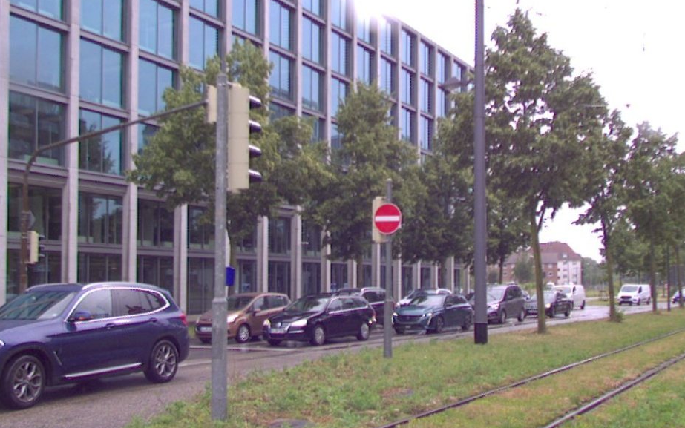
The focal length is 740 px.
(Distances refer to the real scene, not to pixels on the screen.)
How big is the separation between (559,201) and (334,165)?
17736 millimetres

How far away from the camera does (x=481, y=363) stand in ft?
49.1

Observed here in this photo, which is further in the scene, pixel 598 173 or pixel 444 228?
pixel 444 228

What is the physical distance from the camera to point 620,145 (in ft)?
104

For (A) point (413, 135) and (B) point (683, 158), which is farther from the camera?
(A) point (413, 135)

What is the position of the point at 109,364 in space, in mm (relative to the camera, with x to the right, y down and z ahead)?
(-3539, 2234, 11166)

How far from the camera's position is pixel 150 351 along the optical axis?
12.0 m

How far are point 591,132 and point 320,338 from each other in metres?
9.79

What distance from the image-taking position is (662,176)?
39.0 meters

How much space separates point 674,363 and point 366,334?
9.73 meters

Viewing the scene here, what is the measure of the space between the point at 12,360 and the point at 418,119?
60910 mm

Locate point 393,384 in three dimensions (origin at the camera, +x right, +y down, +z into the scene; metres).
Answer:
(0.81, 2.62, 11.55)

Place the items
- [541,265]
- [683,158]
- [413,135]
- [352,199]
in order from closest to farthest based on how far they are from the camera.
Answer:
[541,265] → [352,199] → [683,158] → [413,135]

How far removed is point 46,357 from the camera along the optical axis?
34.9 feet

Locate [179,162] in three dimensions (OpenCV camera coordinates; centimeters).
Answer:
(-614, -186, 2808)

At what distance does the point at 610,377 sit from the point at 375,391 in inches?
189

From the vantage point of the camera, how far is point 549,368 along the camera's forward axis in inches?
565

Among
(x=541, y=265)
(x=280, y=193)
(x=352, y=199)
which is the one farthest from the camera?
(x=352, y=199)

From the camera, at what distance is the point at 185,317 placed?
1308 cm

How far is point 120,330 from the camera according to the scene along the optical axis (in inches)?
455

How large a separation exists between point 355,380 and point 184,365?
3087 millimetres

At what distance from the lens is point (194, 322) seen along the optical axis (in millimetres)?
13127

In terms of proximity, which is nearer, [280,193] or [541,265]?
[541,265]
